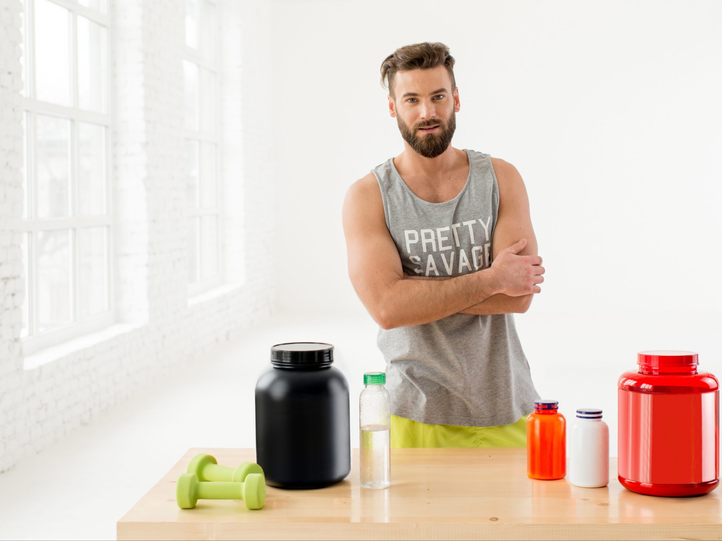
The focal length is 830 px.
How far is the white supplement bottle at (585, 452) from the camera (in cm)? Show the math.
Edges: (588, 408), (588, 487)
Actual size: about 11.8 cm
Size in pixels = 487 - 408 = 79 px
Distance = focal length * actual size / size in pixels = 830 * 11.8 / 79 = 124.0 cm
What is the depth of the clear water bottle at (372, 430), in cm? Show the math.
Edges: (375, 372), (375, 489)
Actual size: about 17.8 cm
Size in pixels = 489 - 372 = 117 px
Distance = focal length * actual size / size in pixels = 830 * 17.8 / 117 = 126.3 cm
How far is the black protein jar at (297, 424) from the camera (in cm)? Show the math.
Edges: (300, 342), (303, 488)
Actual size: about 21.7 cm
Size in pixels = sqrt((303 - 300)^2 + (488 - 342)^2) = 146 px
Distance = focal length * actual size / size in pixels = 830 * 21.7 / 146 = 123.4 cm
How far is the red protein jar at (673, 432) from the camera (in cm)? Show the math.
Edges: (667, 351), (667, 496)
Actual size: about 20.7 cm
Size in pixels = 496 - 351 = 145 px
Distance = focal length * actual size / size in pixels = 830 * 20.7 / 145 = 118.5 cm
